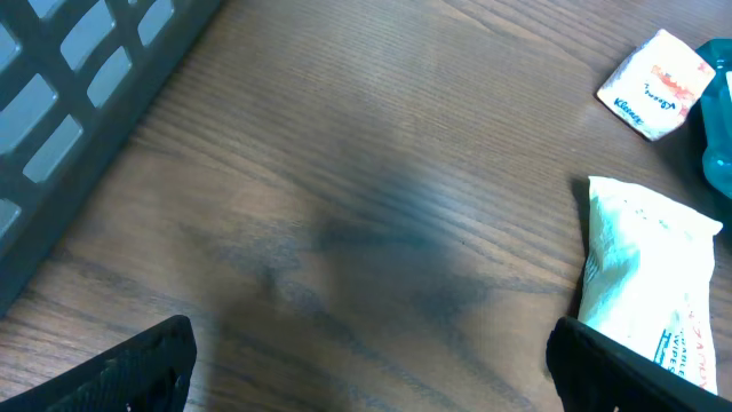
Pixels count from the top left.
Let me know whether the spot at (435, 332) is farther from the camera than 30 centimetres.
No
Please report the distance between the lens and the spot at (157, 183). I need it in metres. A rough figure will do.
0.19 metres
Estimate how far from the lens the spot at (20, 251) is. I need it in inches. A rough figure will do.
6 inches
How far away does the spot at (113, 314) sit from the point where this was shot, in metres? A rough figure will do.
0.16 metres
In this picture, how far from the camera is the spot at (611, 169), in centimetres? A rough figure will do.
25 centimetres
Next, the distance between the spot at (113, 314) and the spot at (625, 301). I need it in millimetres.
246 millimetres
